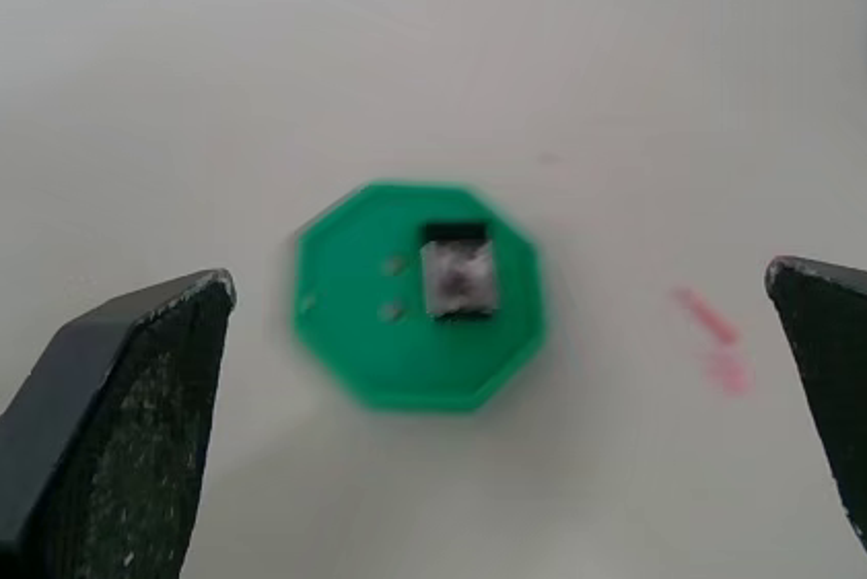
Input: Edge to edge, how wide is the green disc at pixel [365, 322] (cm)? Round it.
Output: 4 cm.
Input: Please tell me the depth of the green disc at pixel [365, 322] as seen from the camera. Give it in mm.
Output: 144 mm.
